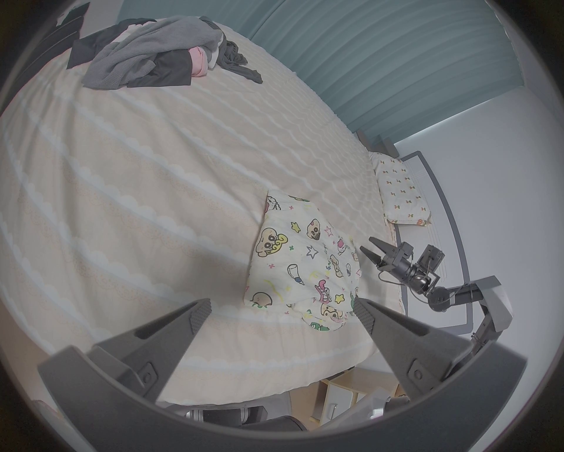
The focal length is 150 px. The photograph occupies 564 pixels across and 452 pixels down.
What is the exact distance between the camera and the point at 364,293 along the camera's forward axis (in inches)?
17.06

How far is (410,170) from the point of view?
41.46 inches

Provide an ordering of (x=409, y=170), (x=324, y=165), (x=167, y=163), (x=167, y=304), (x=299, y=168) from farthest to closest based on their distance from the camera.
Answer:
(x=409, y=170), (x=324, y=165), (x=299, y=168), (x=167, y=163), (x=167, y=304)

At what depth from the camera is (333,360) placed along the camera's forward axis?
0.28 meters

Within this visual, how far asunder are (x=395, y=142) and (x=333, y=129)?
1184 millimetres

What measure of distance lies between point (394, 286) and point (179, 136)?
1040mm

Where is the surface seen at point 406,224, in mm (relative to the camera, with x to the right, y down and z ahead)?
(957, -12, 961)

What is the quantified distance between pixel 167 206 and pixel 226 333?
0.607ft

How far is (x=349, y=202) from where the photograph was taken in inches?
20.59

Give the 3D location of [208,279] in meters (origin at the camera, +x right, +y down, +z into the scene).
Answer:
(-0.094, 0.071, 0.180)

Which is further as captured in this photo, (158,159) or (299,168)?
(299,168)

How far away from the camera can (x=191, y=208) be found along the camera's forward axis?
0.630 ft

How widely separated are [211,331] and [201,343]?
0.80 inches

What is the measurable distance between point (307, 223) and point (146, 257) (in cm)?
25.4

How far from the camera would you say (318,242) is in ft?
0.95

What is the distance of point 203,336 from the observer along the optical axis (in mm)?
151

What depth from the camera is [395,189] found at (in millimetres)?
910

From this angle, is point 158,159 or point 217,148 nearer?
point 158,159

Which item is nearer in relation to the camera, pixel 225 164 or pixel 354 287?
pixel 225 164

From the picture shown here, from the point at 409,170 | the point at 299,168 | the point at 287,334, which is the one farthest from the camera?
the point at 409,170

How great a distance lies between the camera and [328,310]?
25.3 centimetres

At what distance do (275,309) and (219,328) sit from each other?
91 millimetres

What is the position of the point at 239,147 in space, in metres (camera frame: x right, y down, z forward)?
(-0.083, -0.154, 0.277)
